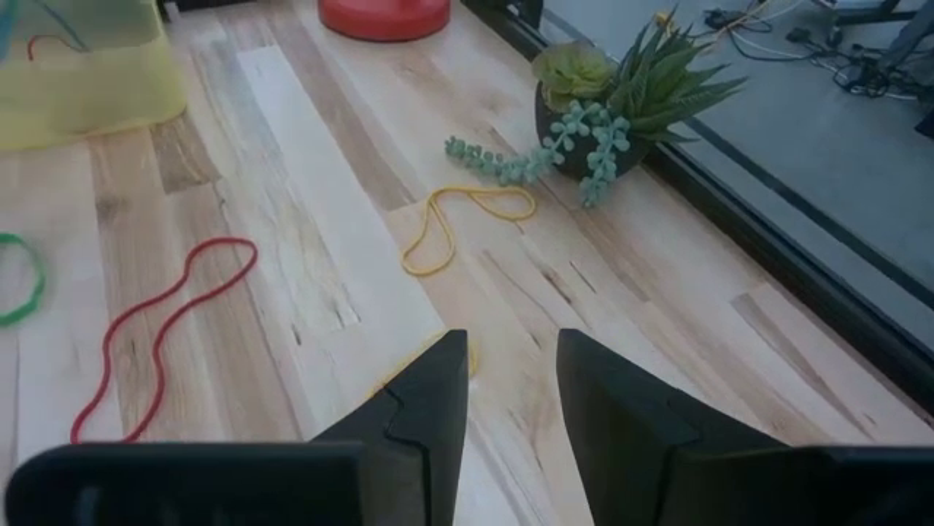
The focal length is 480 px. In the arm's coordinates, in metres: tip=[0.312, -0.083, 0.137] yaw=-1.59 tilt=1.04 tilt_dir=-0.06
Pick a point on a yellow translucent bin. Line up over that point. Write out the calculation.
Yellow translucent bin: pixel (89, 75)
Spot straight below the gripper: (464, 505)
Error right in the image ≈ -0.278 m
Error up in the image ≈ 0.264 m
Image right, in the arm's axes = (cos(yaw), sin(yaw)) = (cos(-1.59), sin(-1.59)) = (-0.019, -1.000)
Image up, in the arm's axes = (-sin(yaw), cos(yaw)) = (1.000, -0.019)
Move = error right × image right + error up × image up = -0.278 × (-0.019, -1.000) + 0.264 × (1.000, -0.019) = (0.269, 0.273) m
Target = tip + move = (0.312, -0.083) + (0.269, 0.273) = (0.581, 0.190) m
Distance to move = √(0.269² + 0.273²) = 0.383 m
Lined up before the move (within 0.02 m)? 0.383 ≥ 0.02, so no
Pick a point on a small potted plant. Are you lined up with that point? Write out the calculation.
Small potted plant: pixel (610, 104)
Spot straight below the gripper: (464, 505)
Error right in the image ≈ 0.089 m
Error up in the image ≈ 0.231 m
Image right, in the arm's axes = (cos(yaw), sin(yaw)) = (cos(-1.59), sin(-1.59)) = (-0.019, -1.000)
Image up, in the arm's axes = (-sin(yaw), cos(yaw)) = (1.000, -0.019)
Move = error right × image right + error up × image up = 0.089 × (-0.019, -1.000) + 0.231 × (1.000, -0.019) = (0.229, -0.093) m
Target = tip + move = (0.312, -0.083) + (0.229, -0.093) = (0.541, -0.176) m
Distance to move = √(0.229² + (-0.093)²) = 0.247 m
Lined up (within 0.02 m)? 0.247 ≥ 0.02, so no
